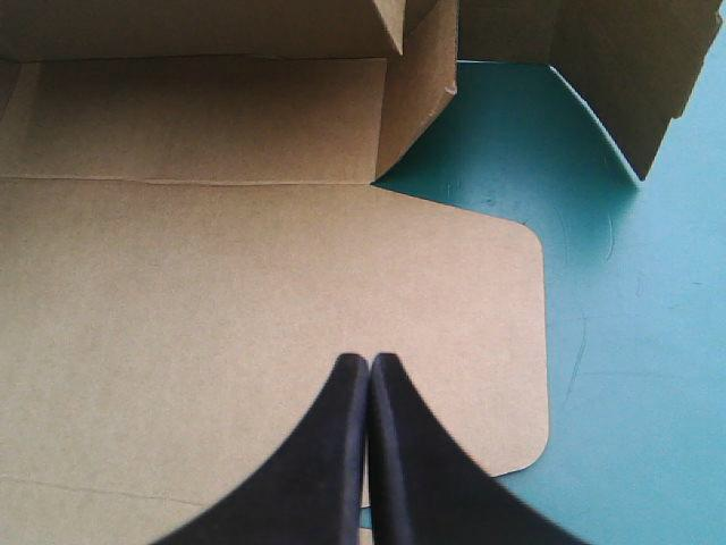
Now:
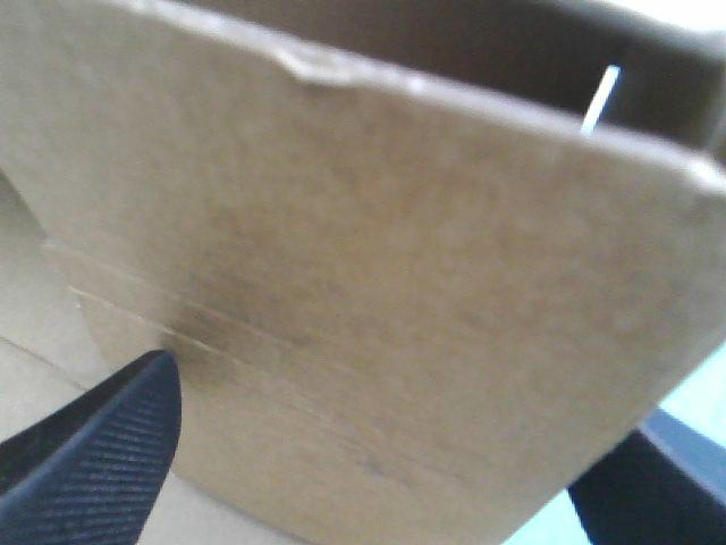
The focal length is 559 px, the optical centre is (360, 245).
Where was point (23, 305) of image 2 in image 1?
[99, 155]
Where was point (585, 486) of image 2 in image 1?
on the gripper
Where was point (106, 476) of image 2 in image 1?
on the gripper
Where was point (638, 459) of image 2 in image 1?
on the gripper
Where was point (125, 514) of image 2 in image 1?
on the gripper
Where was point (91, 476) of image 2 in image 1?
on the gripper
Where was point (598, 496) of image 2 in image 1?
on the gripper
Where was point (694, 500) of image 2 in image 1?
on the gripper
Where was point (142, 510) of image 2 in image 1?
on the gripper
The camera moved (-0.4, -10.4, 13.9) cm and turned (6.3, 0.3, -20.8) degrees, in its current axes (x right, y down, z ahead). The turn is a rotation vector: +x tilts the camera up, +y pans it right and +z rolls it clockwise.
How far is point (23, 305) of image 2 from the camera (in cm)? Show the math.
Same point in image 1: (99, 155)
Lens distortion: small
Corrected for the turn = (99, 155) rotated by (-6.3, -0.3, 20.8) degrees = (138, 130)
Disparity in y = 130 - 305 = -175 px
Pixels from centre = 130 - 245 = -115 px
Depth = (focal length × move down - pixels from centre × move ahead) / disparity = (559 × (-10.4) - (-115) × 13.9) / (-175) = (-5813.6 - (-1598.5)) / (-175) = -4215.1 / (-175) = 24.1 cm
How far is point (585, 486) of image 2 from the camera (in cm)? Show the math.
Same point in image 1: it moves with the camera, so can't triangulate
Estimated depth ≈ 10.6 cm
